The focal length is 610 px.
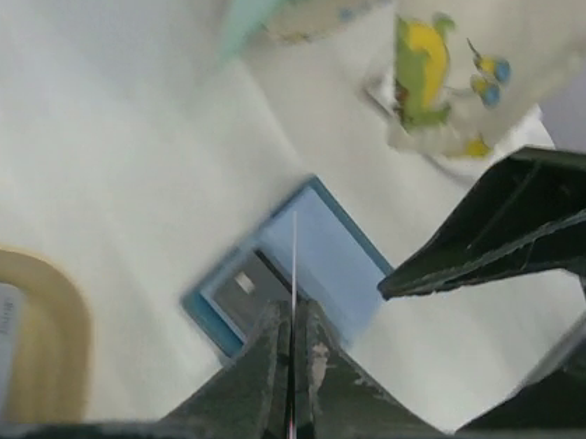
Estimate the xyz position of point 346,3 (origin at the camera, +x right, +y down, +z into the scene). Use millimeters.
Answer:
(35, -140, 396)

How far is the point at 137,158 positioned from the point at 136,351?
12.2cm

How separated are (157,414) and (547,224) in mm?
217

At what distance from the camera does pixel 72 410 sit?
10.86 inches

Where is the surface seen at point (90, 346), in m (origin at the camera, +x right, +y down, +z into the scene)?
(-0.097, 0.061, 0.290)

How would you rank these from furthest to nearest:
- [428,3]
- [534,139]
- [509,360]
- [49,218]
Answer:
1. [534,139]
2. [509,360]
3. [49,218]
4. [428,3]

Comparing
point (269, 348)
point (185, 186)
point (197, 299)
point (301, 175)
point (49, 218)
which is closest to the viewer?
point (269, 348)

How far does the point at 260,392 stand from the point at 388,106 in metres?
0.49

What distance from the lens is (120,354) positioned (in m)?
0.32

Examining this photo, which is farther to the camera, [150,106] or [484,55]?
[150,106]

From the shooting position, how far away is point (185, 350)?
34.3cm

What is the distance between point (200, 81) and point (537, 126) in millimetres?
374

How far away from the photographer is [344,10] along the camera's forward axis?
1.331 feet

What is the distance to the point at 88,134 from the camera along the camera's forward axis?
36.4 cm

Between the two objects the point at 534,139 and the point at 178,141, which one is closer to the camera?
the point at 178,141

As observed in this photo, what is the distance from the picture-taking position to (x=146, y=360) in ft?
1.07

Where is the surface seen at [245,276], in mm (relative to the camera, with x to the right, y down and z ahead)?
(-30, 36, 379)

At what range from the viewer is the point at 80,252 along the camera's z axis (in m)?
0.33

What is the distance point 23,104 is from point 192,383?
0.609 ft

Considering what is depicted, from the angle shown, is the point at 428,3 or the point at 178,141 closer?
the point at 428,3

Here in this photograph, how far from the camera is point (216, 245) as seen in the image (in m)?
0.39

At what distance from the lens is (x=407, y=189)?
53.2cm

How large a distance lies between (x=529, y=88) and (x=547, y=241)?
148 mm
